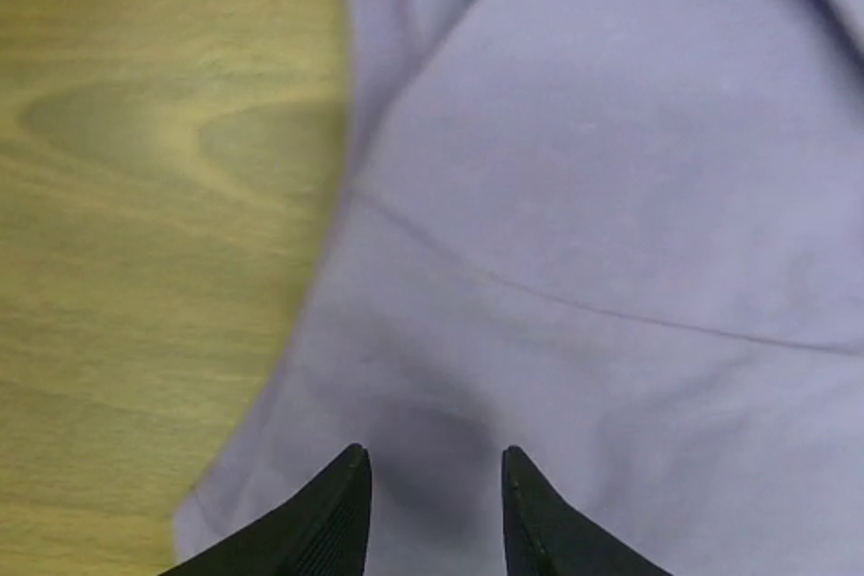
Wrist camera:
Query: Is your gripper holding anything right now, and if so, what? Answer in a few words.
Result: No, nothing is held
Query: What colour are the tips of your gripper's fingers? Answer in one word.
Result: Black
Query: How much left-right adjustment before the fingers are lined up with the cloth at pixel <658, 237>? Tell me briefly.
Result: Around 1.9 inches to the right.
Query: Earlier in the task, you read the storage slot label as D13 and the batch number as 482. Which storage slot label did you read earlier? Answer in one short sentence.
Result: The storage slot label was D13.
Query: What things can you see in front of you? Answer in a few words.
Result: A cloth on a wooden surface
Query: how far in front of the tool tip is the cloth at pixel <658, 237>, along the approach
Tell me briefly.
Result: That'd be 1.6 inches.
